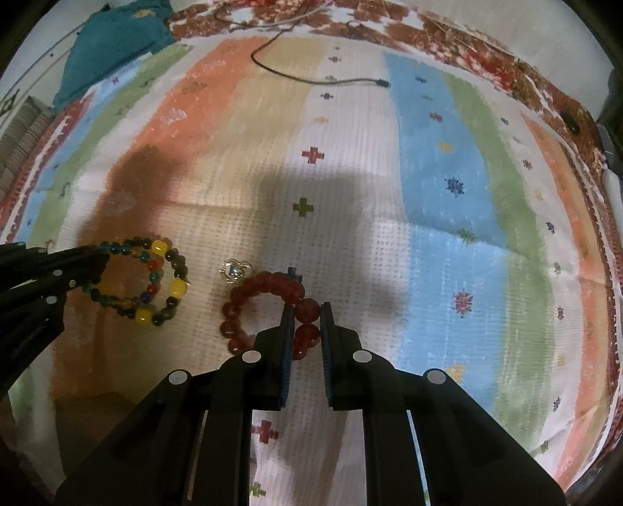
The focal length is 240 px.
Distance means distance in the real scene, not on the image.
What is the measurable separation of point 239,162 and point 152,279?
12.9cm

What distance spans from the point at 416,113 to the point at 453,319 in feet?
0.805

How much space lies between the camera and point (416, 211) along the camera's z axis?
189 mm

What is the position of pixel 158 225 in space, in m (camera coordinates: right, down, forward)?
(-0.134, -0.026, 0.180)

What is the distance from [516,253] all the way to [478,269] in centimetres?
7.0

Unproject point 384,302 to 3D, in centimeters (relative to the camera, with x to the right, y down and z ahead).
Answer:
(5.2, 3.4, 16.3)

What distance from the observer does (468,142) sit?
23.4 cm

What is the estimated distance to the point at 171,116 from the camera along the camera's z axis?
9.05 inches

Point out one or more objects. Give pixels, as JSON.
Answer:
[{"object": "thin black cable", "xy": [311, 81]}]

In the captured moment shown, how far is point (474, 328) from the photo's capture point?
0.518 feet

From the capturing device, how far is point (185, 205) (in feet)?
0.617

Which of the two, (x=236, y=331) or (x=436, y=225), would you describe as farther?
(x=436, y=225)

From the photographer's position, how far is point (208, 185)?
0.195 meters

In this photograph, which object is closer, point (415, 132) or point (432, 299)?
point (432, 299)

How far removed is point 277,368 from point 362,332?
0.094 m

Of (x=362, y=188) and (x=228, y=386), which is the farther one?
(x=362, y=188)

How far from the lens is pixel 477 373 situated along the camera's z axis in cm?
14.5

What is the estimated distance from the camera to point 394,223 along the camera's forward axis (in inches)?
7.11
